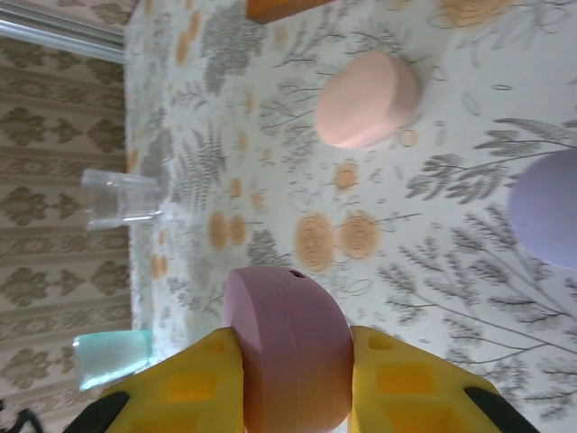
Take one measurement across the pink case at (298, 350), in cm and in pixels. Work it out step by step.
Actual size ≈ 2.6 cm
Edges: (242, 350), (352, 350)
Size in the image = 352 - 242 = 110 px
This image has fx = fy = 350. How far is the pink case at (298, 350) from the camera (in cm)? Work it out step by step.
Depth = focal length · actual size / size in the image = 350 · 2.6 / 110 = 8.3 cm
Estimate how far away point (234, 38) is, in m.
0.329
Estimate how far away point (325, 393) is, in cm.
7.9
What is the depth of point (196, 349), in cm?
8.0
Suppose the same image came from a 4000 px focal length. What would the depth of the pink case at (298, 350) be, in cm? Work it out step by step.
Depth = focal length · actual size / size in the image = 4000 · 2.6 / 110 = 94.5 cm
